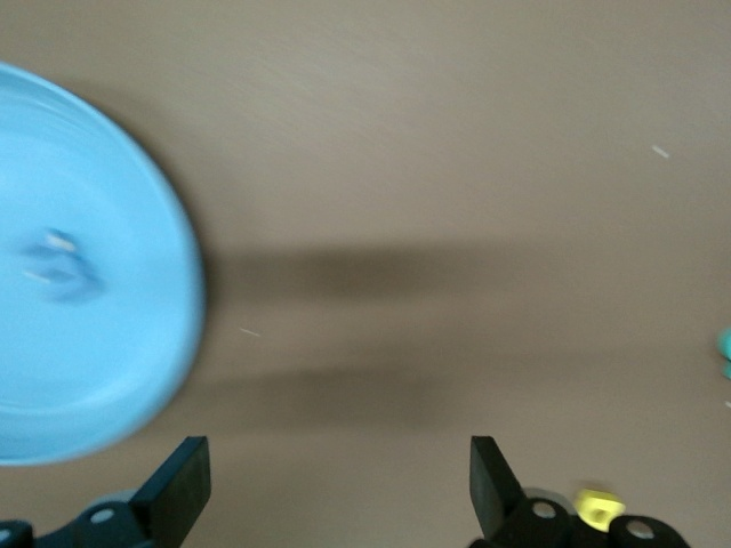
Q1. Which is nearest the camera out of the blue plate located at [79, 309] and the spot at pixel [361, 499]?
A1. The blue plate located at [79, 309]

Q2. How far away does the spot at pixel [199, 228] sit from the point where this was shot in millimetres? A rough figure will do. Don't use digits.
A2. Two hundred thirty-four millimetres

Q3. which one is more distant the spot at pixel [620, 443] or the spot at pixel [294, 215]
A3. The spot at pixel [620, 443]

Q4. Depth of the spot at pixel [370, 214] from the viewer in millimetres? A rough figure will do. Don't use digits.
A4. Two hundred thirty-eight millimetres

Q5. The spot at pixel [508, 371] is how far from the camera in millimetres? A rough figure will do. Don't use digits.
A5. Two hundred sixty-three millimetres

